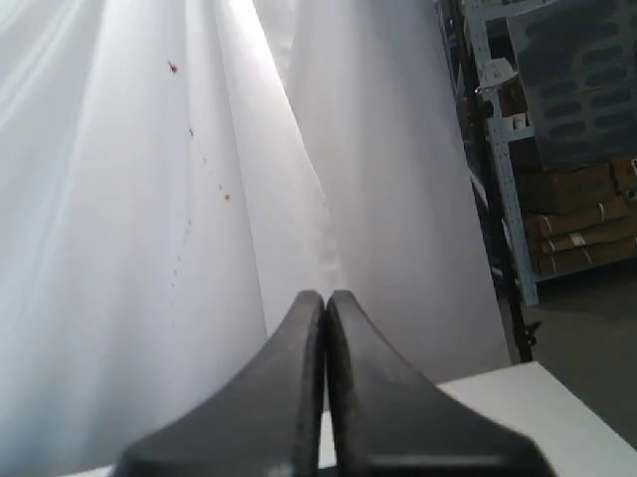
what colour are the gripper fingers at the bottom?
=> they're dark, pretty much black.
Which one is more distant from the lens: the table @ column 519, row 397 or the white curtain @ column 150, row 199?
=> The white curtain, I'd say.
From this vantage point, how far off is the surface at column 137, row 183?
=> Approximately 0.816 m.
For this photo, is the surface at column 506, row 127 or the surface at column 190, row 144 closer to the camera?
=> I'd say the surface at column 190, row 144.
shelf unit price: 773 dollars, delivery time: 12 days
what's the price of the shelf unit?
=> 773 dollars
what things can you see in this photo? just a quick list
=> white curtains, a white tabletop, metal shelving, cardboard boxes, dark gripper fingers
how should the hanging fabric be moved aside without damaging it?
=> pinch it gently near an edge and slide it slowly to the side without yanking.
